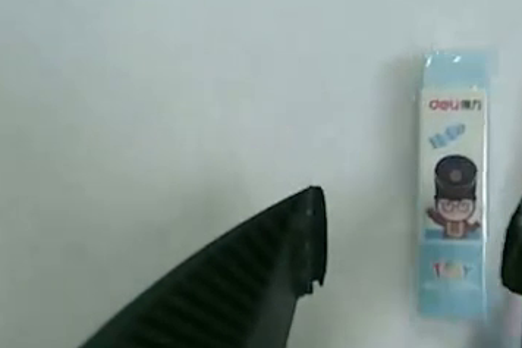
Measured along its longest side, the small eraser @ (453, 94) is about 64 mm.
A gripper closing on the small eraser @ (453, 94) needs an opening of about 16 mm.
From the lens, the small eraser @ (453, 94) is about 159 mm away.
